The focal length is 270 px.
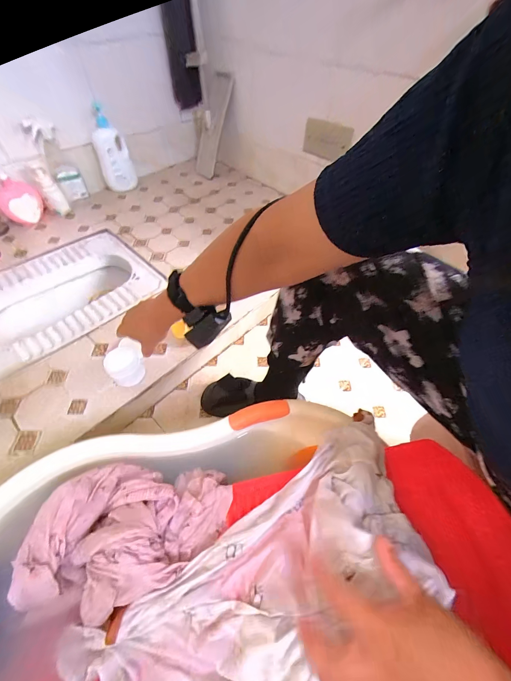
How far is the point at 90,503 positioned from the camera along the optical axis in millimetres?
362

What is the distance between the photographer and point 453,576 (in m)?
0.285

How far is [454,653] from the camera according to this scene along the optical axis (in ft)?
0.642

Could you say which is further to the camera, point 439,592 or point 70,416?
point 70,416

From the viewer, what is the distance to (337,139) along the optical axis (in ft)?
3.001

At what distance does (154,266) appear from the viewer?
81.3 cm

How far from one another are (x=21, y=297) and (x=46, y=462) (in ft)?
1.970

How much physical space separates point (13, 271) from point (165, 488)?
0.815 meters

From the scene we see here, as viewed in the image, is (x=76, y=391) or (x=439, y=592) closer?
(x=439, y=592)

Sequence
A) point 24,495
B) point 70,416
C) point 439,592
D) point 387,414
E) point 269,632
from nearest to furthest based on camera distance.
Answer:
point 439,592 → point 269,632 → point 24,495 → point 70,416 → point 387,414

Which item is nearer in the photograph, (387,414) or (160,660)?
(160,660)

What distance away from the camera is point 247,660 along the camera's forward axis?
258 mm

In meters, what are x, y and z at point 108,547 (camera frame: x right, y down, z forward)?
(-0.169, 0.238, 0.308)

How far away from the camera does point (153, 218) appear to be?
0.998m

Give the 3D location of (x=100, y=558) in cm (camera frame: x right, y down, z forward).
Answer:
(-17.9, 25.0, 30.8)

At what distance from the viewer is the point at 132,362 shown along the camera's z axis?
57.8 centimetres

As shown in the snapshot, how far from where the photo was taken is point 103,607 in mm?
292

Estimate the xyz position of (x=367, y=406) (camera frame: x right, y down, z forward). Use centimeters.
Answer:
(28.4, 16.7, 67.8)

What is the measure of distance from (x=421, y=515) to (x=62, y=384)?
685 millimetres

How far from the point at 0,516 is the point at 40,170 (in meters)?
1.013

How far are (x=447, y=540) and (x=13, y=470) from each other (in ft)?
2.235

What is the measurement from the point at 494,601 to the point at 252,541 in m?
0.251

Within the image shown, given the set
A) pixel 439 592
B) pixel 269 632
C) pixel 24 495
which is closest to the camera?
pixel 439 592
